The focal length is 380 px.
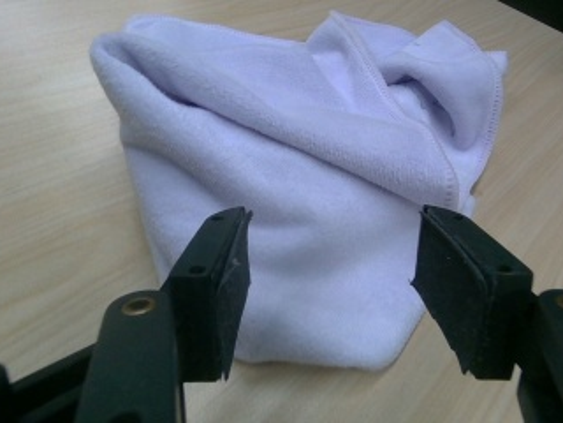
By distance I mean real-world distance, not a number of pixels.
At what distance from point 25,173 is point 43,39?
13.1 centimetres

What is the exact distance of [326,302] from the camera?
0.17 metres

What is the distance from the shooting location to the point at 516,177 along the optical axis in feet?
0.90

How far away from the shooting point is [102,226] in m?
0.19

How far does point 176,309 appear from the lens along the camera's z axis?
71 mm

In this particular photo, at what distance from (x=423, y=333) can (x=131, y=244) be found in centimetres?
14.7

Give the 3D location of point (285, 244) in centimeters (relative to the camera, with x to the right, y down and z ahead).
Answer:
(0.2, 1.4, 16.9)

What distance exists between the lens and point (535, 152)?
0.989 feet

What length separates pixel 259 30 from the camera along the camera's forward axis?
1.114 ft

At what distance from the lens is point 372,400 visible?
0.16 m

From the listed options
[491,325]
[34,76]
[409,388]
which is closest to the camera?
[491,325]

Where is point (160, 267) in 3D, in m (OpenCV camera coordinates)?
(-0.053, 0.025, 0.173)

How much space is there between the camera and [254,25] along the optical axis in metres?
0.34

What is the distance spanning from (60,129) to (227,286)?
0.643 feet

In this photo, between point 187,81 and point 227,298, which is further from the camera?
point 187,81

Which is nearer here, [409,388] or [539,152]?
[409,388]

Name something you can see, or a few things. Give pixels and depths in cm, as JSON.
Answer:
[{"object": "towel", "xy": [303, 168], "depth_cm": 18.1}]

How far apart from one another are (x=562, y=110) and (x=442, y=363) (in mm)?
317
